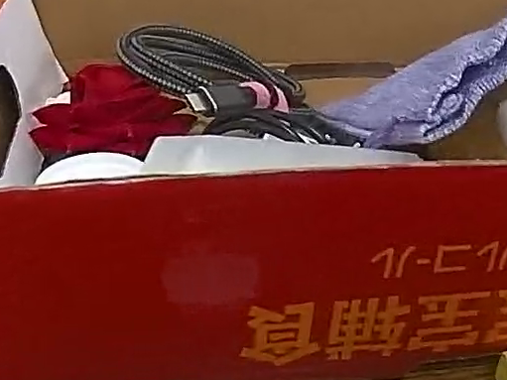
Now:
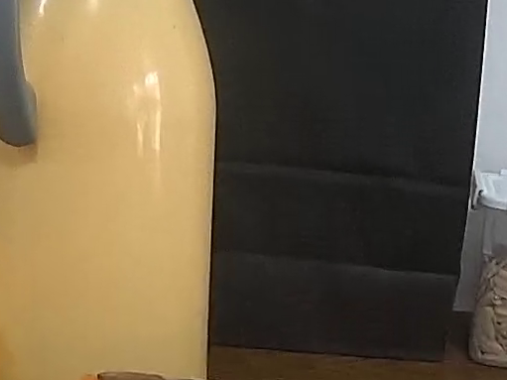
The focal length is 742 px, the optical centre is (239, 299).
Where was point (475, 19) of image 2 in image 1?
out of view
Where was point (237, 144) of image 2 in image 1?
out of view
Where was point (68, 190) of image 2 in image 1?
out of view
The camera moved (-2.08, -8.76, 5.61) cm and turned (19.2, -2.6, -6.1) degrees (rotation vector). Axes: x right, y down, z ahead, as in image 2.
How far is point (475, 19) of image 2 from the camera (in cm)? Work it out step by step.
In image 1: out of view, so can't triangulate
Depth ≈ 43.8 cm
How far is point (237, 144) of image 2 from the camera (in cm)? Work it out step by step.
In image 1: out of view, so can't triangulate
Depth ≈ 49.2 cm
